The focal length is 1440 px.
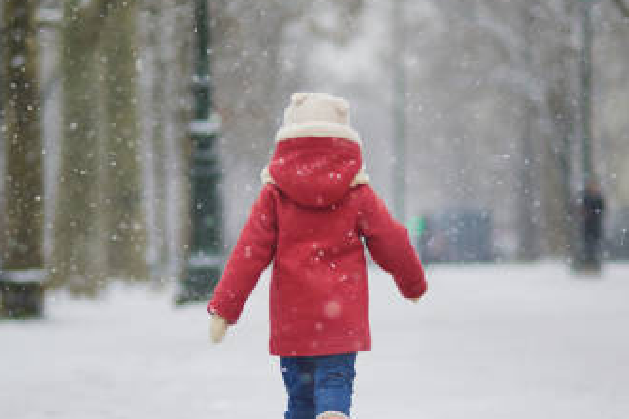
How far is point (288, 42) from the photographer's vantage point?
37207 mm

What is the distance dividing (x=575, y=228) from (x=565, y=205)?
694 cm

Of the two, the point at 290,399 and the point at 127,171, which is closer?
the point at 290,399

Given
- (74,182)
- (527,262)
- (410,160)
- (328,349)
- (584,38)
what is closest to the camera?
(328,349)

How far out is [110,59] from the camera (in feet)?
76.1

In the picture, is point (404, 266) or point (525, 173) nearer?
point (404, 266)

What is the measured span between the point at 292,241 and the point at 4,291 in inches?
440

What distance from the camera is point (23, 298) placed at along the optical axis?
16609 millimetres

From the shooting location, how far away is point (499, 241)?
71669 millimetres

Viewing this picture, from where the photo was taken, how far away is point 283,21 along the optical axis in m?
33.9

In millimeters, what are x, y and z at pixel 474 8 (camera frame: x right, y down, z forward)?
(4406, -5525, 39618)

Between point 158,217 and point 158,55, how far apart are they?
9.00 meters

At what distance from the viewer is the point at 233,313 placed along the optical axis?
232 inches

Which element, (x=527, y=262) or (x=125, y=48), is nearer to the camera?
(x=125, y=48)

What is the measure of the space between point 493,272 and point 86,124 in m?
15.0

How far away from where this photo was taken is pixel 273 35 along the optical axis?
34.7 m

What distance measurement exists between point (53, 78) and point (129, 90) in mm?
1727

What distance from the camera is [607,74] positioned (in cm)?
4480

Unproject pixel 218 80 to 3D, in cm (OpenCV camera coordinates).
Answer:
(-242, -326, 3660)

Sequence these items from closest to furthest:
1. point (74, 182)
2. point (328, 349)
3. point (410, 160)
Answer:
point (328, 349), point (74, 182), point (410, 160)

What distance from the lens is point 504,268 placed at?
37438mm

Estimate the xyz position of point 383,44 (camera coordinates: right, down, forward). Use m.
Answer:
(2.17, -5.17, 45.19)

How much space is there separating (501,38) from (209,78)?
69.3ft
